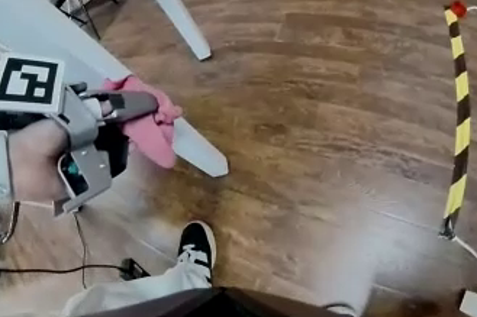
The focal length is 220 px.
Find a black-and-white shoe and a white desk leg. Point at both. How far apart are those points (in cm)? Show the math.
Black-and-white shoe: pixel (196, 243), depth ≈ 57.1 cm
White desk leg: pixel (177, 12), depth ≈ 59.5 cm
Gap across the image ≈ 72.1 cm
Depth gap = 59.5 - 57.1 = 2.4 cm
Distance = √(gap across the image² + depth gap²) = √(72.1² + 2.4²) = 72.1 cm
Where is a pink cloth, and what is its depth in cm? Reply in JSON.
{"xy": [151, 132], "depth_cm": 28.0}
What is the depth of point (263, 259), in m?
0.560
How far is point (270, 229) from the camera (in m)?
0.571
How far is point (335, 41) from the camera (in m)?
0.619
